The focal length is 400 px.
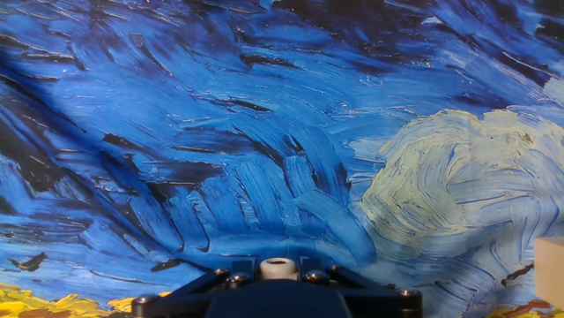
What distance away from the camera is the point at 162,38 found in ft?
1.355

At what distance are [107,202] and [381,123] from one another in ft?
0.968

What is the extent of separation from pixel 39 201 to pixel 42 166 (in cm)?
3.7

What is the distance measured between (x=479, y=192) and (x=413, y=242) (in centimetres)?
8.7

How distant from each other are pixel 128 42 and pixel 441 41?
32.6 centimetres

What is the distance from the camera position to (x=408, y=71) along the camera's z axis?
418mm

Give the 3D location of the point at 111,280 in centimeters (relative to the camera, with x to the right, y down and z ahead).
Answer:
(-17.8, 12.8, 41.1)

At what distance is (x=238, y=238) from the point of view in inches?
16.26

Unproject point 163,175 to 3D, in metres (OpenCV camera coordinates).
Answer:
(-0.125, 0.021, 0.412)

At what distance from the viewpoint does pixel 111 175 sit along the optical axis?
1.341 feet

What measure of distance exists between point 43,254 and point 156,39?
0.249m

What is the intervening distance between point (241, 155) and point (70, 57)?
0.202 metres

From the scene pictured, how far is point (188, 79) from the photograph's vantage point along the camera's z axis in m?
0.414

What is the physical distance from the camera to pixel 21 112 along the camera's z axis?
0.395 metres

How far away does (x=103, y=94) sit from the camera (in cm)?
41.2

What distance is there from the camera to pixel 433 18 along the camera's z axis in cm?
42.0

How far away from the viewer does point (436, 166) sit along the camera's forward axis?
0.417 m

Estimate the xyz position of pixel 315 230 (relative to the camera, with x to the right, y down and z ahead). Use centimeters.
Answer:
(3.2, 7.8, 41.4)
